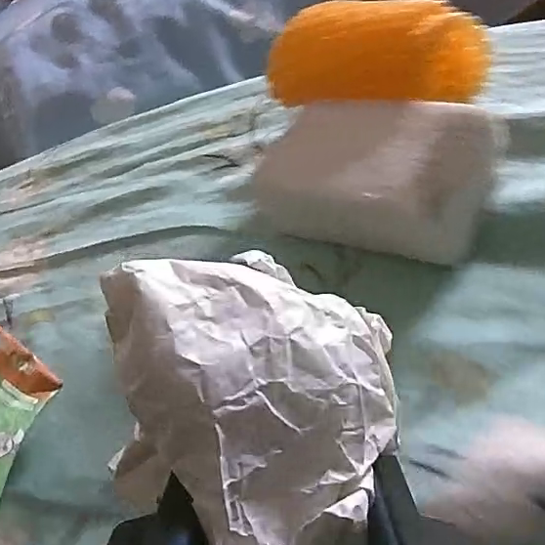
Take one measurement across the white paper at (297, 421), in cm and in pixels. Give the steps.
Physical span ≈ 4.9 cm
Edge pixels: (136, 433), (395, 415)
Span in the image = √((395 − 136)² + (433 − 415)²) = 260 px
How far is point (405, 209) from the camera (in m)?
0.169
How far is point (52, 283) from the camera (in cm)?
28.1
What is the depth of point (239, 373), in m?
0.099
